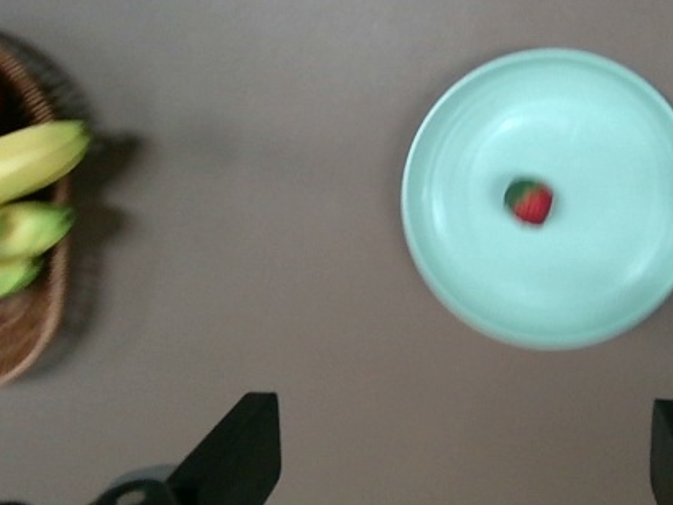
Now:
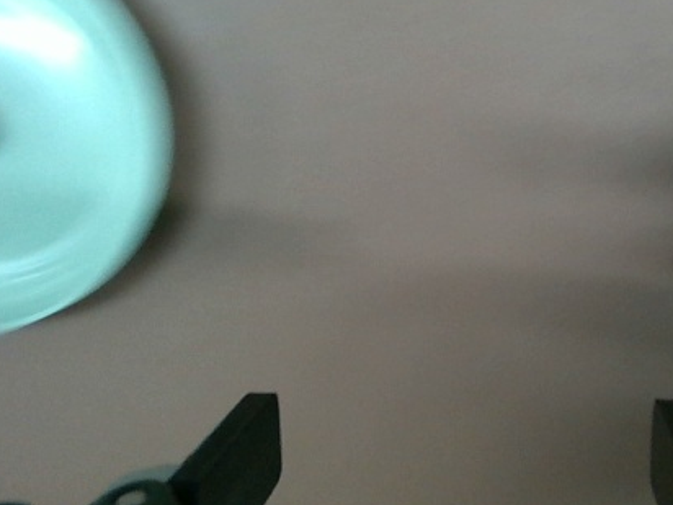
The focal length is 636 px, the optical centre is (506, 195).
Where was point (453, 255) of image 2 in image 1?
out of view
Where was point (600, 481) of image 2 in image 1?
out of view
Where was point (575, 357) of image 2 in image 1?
out of view
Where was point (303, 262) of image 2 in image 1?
out of view
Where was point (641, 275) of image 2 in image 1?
out of view
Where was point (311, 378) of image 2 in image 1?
out of view
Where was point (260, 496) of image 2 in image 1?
on the gripper
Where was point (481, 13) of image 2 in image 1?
out of view
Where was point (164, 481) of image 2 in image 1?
on the gripper
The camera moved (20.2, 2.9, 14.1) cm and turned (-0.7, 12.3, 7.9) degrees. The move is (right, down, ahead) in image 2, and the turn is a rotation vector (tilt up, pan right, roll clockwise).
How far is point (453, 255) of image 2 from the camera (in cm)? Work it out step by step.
Same point in image 1: out of view, so can't triangulate
Depth: about 35.0 cm
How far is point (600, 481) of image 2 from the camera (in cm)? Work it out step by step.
Same point in image 1: out of view, so can't triangulate
Depth: about 38.9 cm
